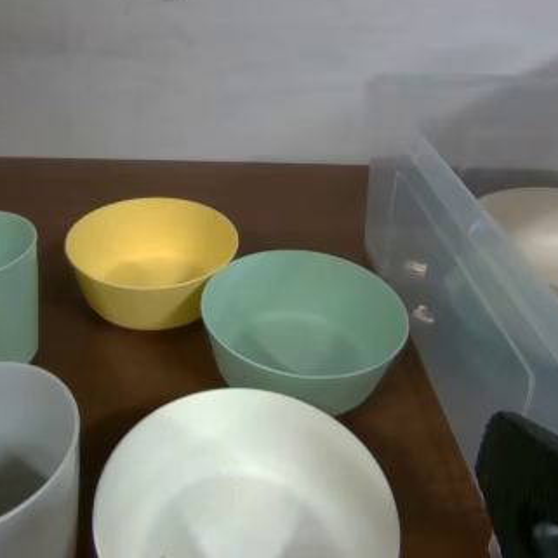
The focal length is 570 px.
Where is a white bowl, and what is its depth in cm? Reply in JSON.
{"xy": [240, 478], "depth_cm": 27.4}
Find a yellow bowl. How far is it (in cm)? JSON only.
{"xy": [152, 244], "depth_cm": 44.7}
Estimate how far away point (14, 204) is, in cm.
53.7
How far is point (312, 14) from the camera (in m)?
0.547
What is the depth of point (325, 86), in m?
0.583
